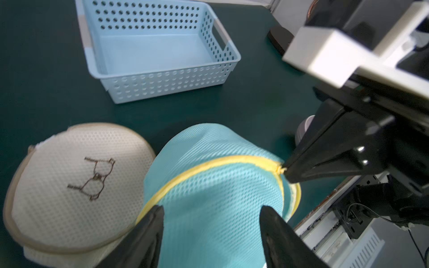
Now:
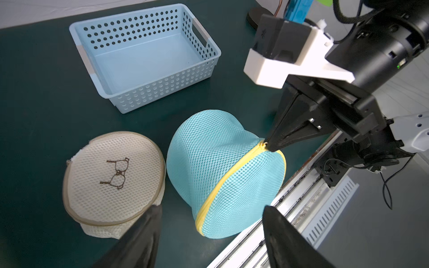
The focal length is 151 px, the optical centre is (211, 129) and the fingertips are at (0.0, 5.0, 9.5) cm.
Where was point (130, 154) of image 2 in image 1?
[117, 155]
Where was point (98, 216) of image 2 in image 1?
[51, 236]
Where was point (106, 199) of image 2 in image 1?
[69, 212]
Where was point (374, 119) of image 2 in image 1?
out of view
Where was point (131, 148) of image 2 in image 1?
[122, 148]
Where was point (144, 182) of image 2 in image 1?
[127, 196]
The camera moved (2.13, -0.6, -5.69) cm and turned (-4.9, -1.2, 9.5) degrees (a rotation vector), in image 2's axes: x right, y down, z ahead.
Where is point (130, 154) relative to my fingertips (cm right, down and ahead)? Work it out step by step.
In image 1: (117, 155)
Lens distortion: small
Corrected for the turn = (117, 155) rotated by (4.9, 1.2, -9.5) degrees = (127, 156)
Disparity in x = 127 - 130 = -3 px, too small to triangulate
Depth ≈ 28.5 cm
Right of the camera ≈ -15.5 cm
Down from the camera ≈ 4.4 cm
Offset = (right, down, depth) - fingertips = (-15.5, 4.4, 28.5) - (0.0, 5.0, 9.5) = (-15.5, -0.6, 19.0) cm
Between the fingers? no
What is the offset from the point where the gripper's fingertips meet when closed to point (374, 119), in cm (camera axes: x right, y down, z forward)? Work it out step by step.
In image 1: out of view, so can't triangulate
Depth ≈ 12.9 cm
Right of the camera = (x - centre x) * depth / focal length = (374 - 211) * 12.9 / 151 = 13.9 cm
Down from the camera = (y - centre y) * depth / focal length = (119 - 129) * 12.9 / 151 = -0.9 cm
Offset = (right, down, depth) - fingertips = (13.9, -0.9, 12.9) - (0.0, 5.0, 9.5) = (13.9, -5.9, 3.4) cm
Between the fingers? no
